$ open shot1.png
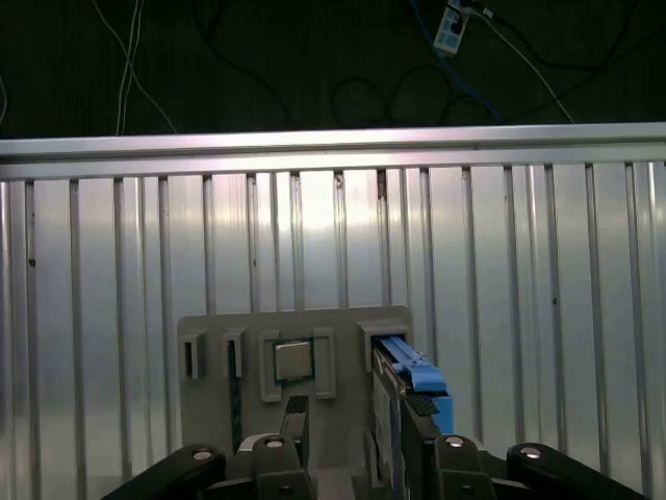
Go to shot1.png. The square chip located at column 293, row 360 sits 35.8 cm from the camera.
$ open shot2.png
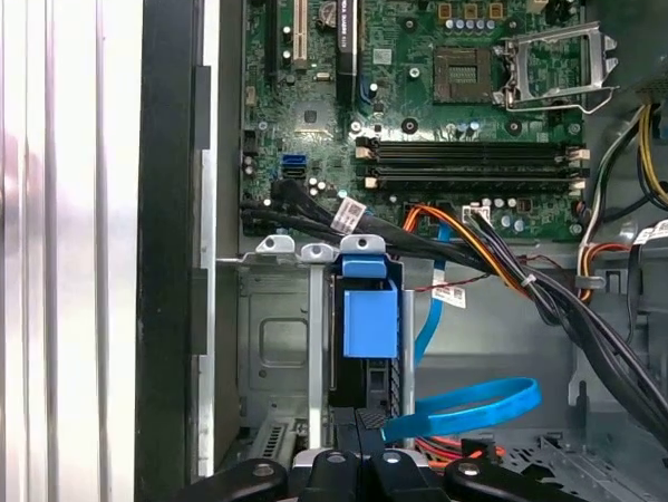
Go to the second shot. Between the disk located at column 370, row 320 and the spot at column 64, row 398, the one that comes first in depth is the disk located at column 370, row 320.
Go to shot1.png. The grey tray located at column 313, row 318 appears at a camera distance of 36.8 cm.
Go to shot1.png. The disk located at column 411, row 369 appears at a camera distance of 22.9 cm.
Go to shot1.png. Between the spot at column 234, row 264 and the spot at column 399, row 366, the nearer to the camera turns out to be the spot at column 399, row 366.
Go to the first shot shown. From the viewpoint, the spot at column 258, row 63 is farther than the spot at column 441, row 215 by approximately 82.4 cm.
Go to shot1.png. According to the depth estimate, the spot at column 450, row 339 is 38.2 cm from the camera.
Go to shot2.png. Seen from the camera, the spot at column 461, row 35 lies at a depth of 32.2 cm.
